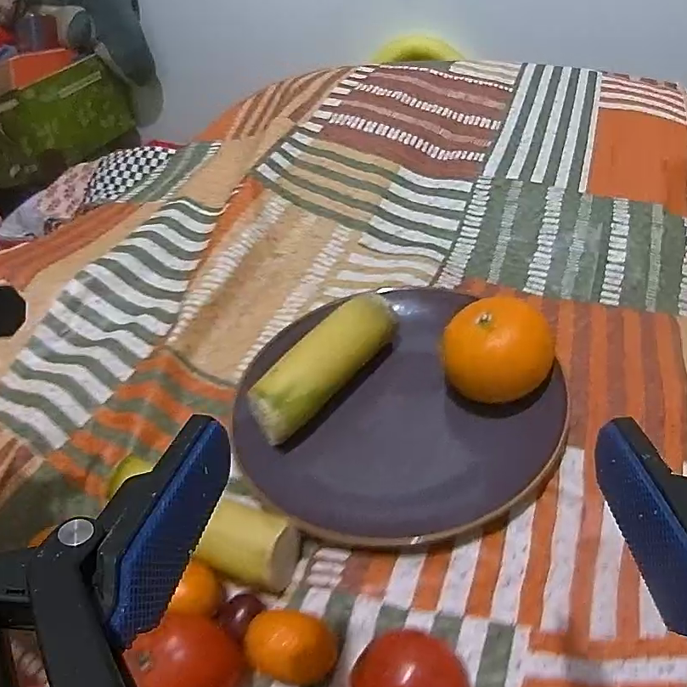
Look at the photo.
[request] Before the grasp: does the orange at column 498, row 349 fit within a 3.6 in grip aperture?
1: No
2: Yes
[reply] 2
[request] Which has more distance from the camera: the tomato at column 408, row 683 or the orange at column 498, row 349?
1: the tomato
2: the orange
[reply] 2
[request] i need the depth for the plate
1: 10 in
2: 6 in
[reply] 1
